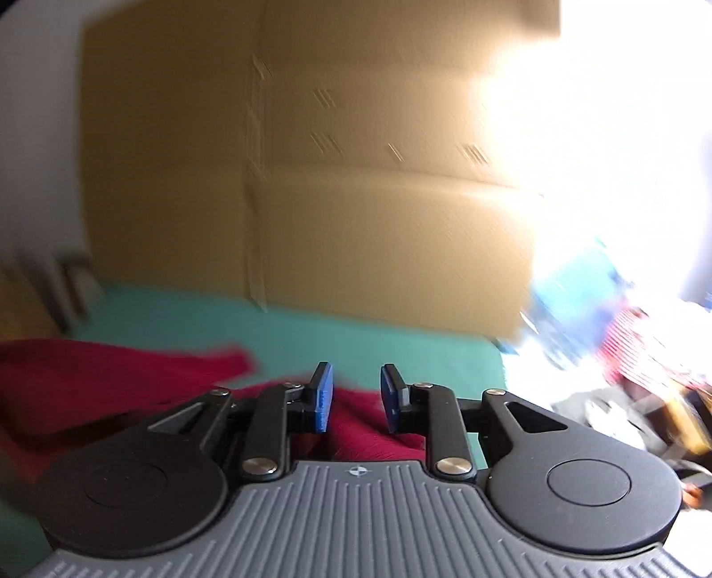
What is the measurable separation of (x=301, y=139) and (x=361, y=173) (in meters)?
0.105

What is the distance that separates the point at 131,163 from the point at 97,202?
0.527ft

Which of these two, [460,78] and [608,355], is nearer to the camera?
[460,78]

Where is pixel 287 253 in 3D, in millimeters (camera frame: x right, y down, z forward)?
(-105, -67, 519)

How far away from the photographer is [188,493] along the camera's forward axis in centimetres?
4.5

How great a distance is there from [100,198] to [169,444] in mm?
782

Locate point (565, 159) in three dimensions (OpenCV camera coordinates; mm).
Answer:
(303, -195, 373)

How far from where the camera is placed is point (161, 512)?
3.9cm

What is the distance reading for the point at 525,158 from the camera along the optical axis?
38.8 centimetres

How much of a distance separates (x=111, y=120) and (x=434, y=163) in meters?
0.667

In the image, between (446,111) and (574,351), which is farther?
(574,351)

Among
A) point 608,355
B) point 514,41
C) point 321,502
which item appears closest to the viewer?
point 321,502

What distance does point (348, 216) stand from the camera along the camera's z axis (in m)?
0.475

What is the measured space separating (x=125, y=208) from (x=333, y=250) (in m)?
0.471

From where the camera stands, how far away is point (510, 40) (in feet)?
1.050

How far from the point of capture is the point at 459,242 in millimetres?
456

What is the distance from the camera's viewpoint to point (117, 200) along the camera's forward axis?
21.94 inches

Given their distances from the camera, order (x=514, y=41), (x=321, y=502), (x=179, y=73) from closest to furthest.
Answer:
(x=321, y=502)
(x=514, y=41)
(x=179, y=73)

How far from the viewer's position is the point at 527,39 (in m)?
0.312

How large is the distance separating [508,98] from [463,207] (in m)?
0.176

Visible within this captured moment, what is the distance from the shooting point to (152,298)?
1.808 ft

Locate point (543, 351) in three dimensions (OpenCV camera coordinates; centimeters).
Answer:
(38.3, 11.4, 58.0)
